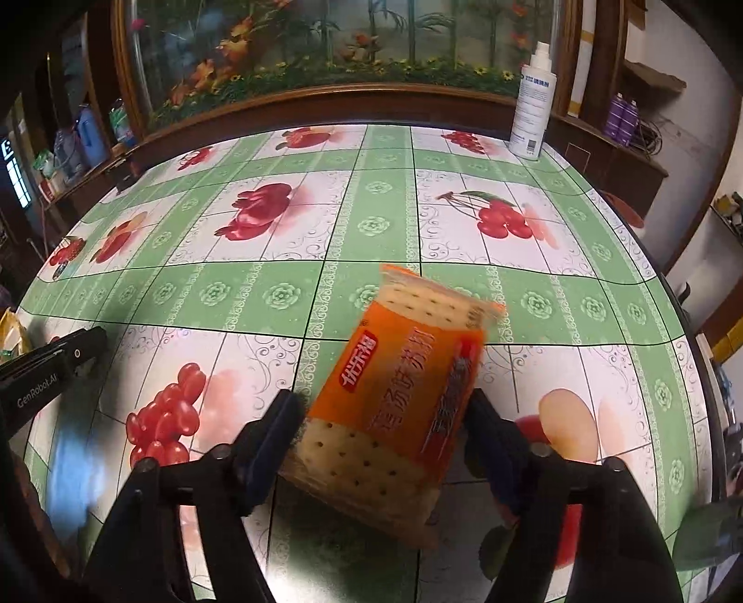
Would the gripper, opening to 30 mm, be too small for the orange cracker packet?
Yes.
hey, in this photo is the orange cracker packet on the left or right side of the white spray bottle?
left
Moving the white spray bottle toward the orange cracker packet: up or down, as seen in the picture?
down
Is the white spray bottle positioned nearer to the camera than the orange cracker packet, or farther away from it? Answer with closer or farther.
farther
